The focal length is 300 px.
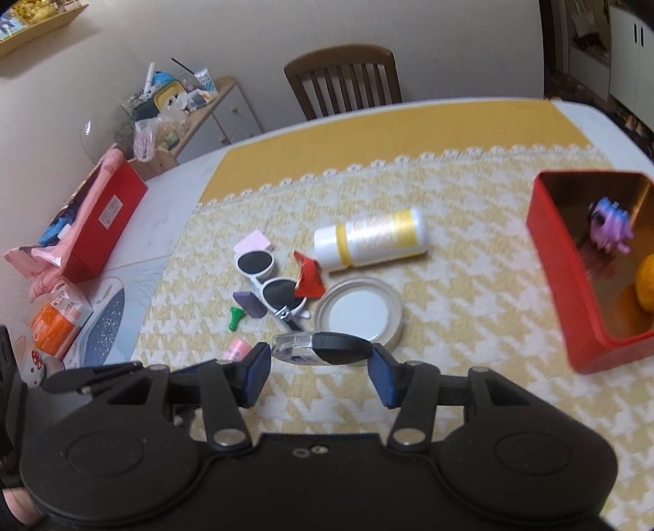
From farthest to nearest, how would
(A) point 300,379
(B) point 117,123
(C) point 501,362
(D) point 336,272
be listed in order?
(B) point 117,123 > (D) point 336,272 > (A) point 300,379 > (C) point 501,362

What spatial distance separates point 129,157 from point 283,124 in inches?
29.06

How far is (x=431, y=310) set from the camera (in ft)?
0.851

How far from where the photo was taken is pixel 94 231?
50.8 cm

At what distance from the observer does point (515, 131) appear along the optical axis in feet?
1.167

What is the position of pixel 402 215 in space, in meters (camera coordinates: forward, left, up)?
(0.272, -0.077, 0.059)

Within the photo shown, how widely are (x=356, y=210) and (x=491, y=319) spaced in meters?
0.203

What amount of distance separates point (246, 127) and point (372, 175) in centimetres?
89.7

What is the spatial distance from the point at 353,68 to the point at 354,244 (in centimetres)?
95.4

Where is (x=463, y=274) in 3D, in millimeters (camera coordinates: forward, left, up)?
(268, -136, 5)

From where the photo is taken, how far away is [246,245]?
0.374 meters

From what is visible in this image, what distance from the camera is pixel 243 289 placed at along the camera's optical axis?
0.348 metres

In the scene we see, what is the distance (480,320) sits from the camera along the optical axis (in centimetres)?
23.7

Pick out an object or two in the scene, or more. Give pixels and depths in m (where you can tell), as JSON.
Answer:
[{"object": "black-and-clear nail clipper", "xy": [322, 348]}, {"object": "red box", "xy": [556, 262], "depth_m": 0.205}]

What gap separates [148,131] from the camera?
0.607 meters

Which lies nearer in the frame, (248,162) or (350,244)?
(350,244)

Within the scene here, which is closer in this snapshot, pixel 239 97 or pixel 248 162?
pixel 248 162

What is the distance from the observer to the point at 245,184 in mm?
484
